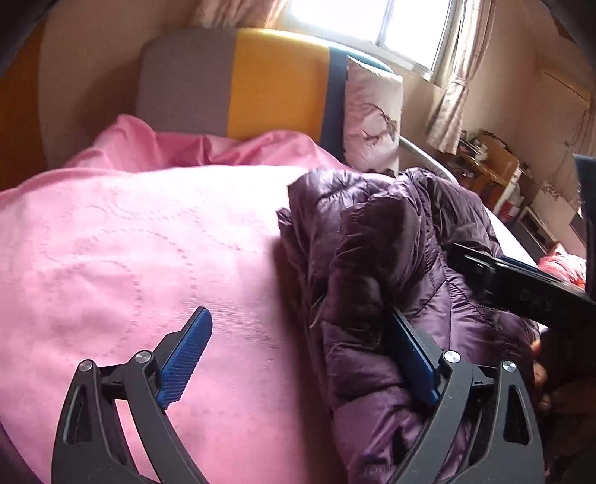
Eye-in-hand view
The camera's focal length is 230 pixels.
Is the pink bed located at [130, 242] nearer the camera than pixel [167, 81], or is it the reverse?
The pink bed located at [130, 242].

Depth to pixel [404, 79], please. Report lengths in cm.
105.2 centimeters.

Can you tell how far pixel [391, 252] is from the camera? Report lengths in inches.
4.2 inches.

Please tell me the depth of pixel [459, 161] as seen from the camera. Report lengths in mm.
1390 millimeters.

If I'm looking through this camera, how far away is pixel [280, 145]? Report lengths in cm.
74.4 centimeters.

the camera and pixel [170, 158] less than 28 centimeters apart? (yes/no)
No.

